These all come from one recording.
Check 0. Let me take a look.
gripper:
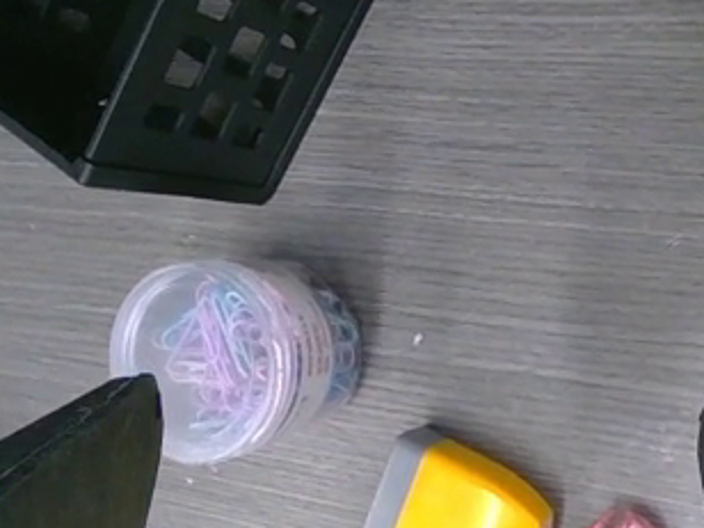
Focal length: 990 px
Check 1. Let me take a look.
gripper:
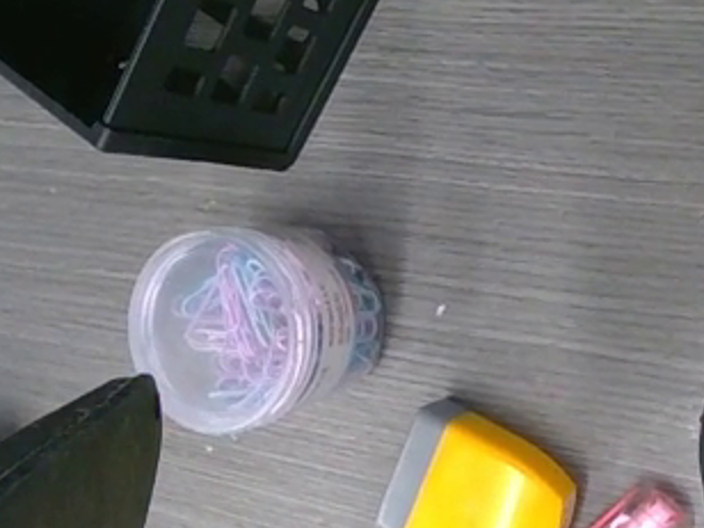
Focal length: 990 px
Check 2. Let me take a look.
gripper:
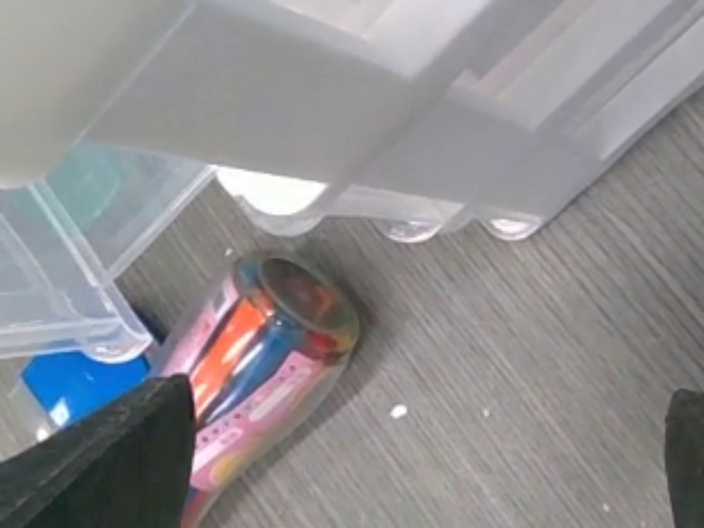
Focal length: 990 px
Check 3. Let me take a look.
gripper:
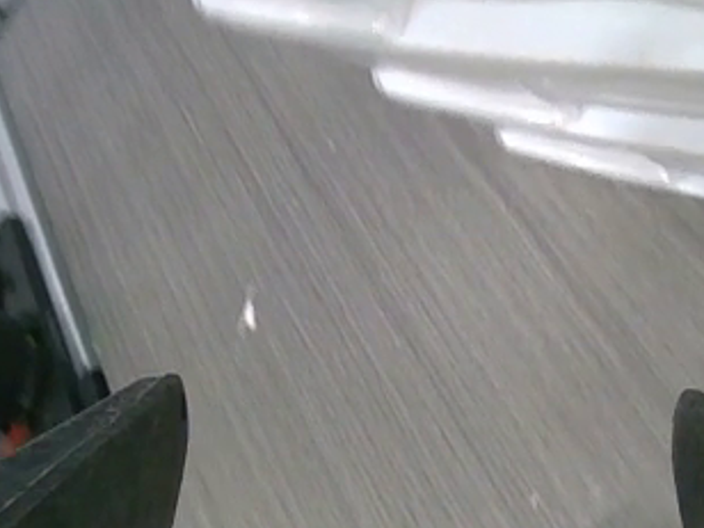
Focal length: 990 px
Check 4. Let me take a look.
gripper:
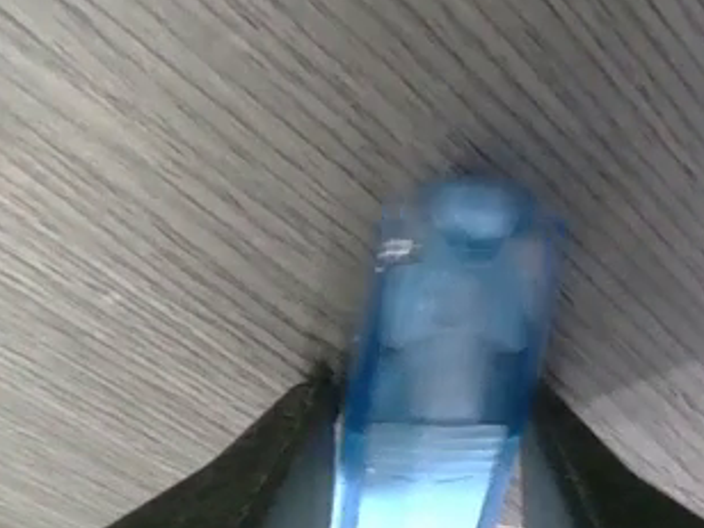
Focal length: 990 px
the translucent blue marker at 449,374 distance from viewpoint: 12.6cm
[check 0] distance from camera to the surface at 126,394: 14.0cm
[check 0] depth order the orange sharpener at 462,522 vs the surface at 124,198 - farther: the surface at 124,198
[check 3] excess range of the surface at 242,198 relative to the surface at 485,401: 11.3cm
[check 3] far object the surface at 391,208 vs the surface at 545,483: the surface at 391,208
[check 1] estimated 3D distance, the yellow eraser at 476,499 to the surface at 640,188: 10.2cm
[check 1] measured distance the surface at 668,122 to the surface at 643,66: 1.8cm
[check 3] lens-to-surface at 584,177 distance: 32.7cm
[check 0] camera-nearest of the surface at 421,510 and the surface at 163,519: the surface at 421,510
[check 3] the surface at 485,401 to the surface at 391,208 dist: 8.9cm
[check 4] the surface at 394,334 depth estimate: 12.6cm
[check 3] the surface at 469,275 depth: 35.5cm
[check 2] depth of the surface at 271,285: 29.0cm
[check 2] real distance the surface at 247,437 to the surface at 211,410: 1.5cm
